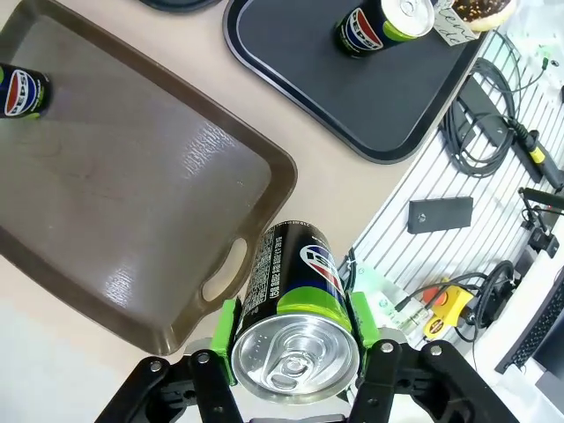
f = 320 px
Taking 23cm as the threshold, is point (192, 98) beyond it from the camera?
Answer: Yes
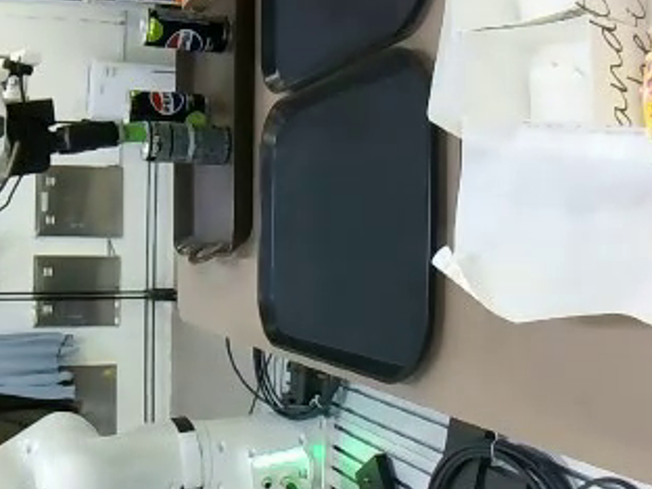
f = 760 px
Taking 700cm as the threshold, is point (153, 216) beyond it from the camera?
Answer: No
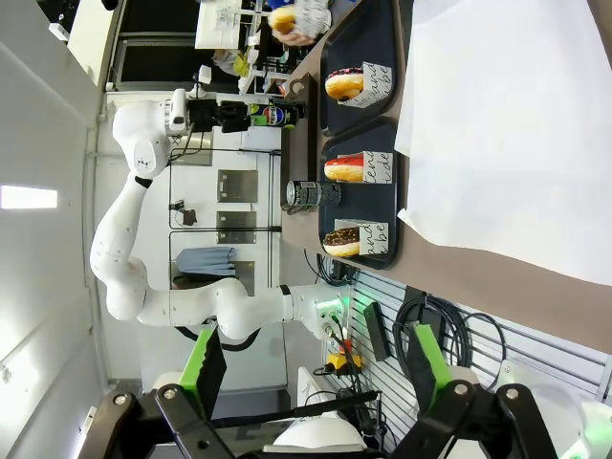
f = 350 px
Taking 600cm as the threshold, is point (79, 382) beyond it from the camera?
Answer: No
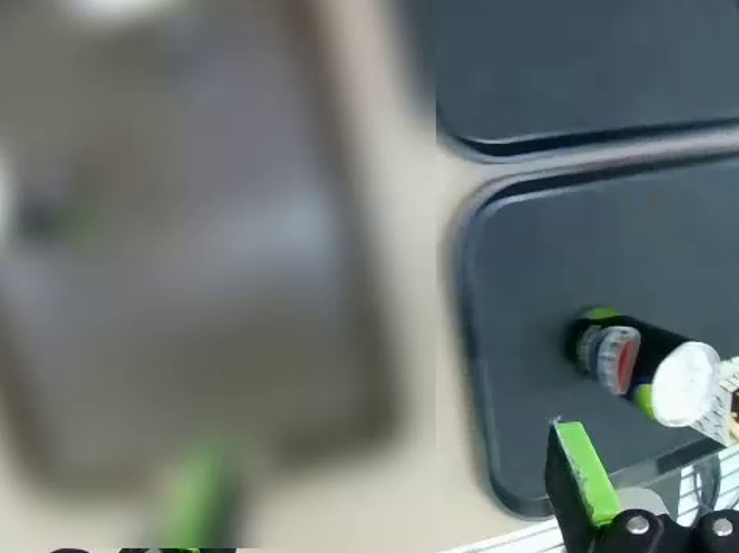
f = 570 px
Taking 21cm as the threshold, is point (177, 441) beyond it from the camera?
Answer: Yes
